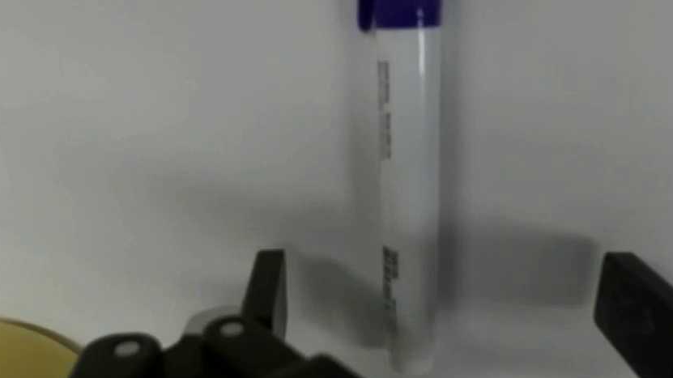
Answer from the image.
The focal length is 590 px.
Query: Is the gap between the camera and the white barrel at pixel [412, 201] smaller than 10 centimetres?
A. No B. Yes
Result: A.
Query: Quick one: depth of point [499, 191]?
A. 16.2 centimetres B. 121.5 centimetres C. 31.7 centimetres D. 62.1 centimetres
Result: A.
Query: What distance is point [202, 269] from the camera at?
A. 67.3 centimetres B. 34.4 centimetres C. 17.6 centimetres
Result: C.
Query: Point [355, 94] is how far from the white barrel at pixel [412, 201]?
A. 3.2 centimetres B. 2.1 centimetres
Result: A.
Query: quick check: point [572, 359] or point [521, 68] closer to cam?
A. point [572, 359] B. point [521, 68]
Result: B.
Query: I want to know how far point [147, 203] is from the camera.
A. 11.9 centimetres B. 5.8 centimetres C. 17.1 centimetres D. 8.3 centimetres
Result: C.
